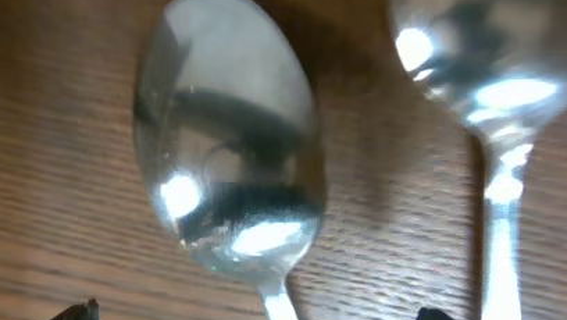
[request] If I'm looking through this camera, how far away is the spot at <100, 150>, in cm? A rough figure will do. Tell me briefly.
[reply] The z-distance from the camera to the spot at <100, 150> is 11 centimetres.
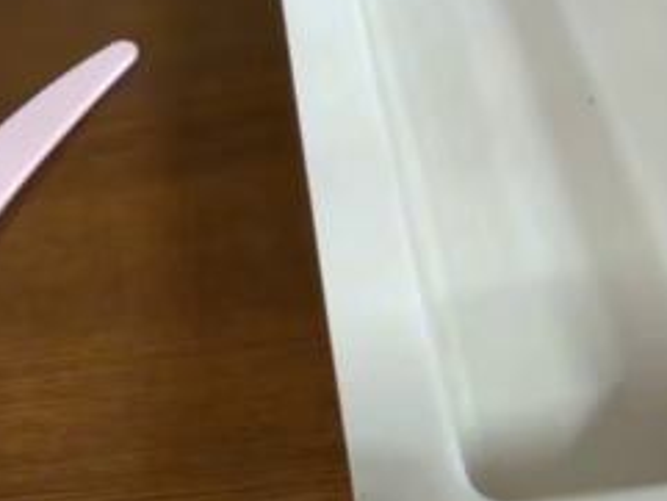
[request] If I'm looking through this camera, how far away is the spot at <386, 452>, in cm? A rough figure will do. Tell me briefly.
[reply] The z-distance from the camera to the spot at <386, 452> is 16 centimetres.
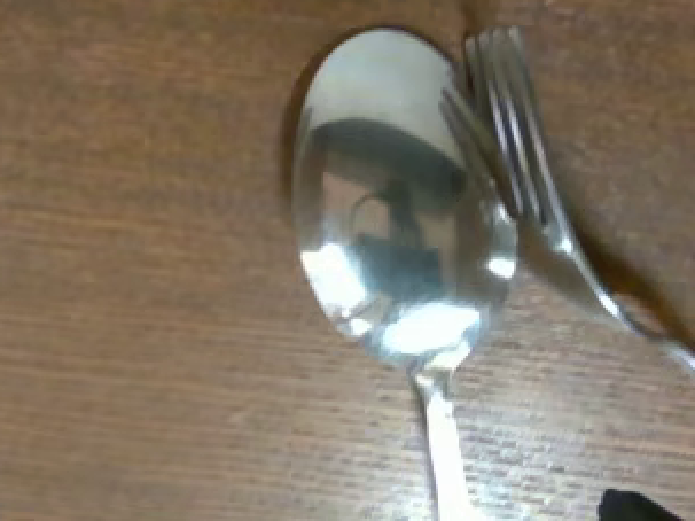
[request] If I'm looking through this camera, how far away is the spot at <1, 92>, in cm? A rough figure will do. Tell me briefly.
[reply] The z-distance from the camera to the spot at <1, 92> is 14 centimetres.
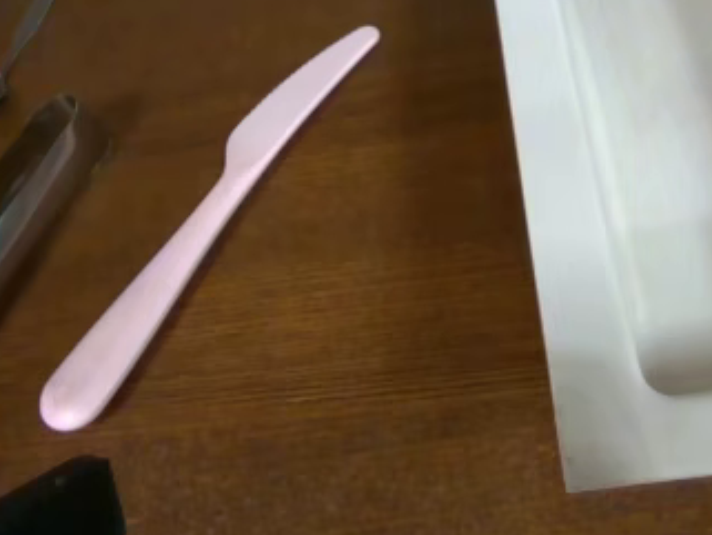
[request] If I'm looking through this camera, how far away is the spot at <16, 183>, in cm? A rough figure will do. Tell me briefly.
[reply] The z-distance from the camera to the spot at <16, 183> is 27 centimetres.
